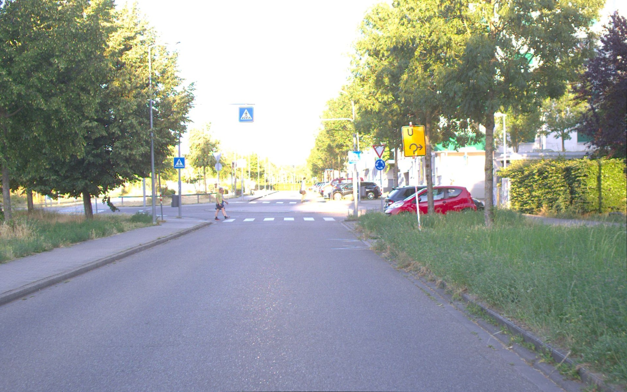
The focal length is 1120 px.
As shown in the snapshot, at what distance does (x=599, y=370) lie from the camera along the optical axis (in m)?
8.29

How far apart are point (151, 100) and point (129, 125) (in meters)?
1.49

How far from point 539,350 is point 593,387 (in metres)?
1.76

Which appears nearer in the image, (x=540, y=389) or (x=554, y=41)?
(x=540, y=389)

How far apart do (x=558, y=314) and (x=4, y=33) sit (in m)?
17.8

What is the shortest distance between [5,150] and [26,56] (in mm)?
2302

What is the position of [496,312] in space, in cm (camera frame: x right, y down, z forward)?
(207, 134, 1252)

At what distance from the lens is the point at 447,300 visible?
15352mm

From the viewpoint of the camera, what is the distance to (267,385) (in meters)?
8.60

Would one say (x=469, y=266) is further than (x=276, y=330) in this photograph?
Yes

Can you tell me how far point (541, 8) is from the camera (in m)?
23.8

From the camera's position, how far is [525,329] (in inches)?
430

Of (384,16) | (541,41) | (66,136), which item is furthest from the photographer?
(384,16)

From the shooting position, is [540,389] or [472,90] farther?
[472,90]

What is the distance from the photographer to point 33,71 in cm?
2612

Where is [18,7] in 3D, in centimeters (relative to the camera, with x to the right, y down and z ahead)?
(-695, -435, 2657)

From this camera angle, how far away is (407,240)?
22934 millimetres

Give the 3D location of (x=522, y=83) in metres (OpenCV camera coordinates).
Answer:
(4.80, -2.45, 25.46)

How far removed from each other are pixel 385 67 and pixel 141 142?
1117cm

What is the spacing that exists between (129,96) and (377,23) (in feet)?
36.8

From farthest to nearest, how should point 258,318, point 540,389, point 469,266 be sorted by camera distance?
point 469,266, point 258,318, point 540,389

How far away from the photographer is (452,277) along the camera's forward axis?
15.6 metres

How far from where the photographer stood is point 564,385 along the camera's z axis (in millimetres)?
8572
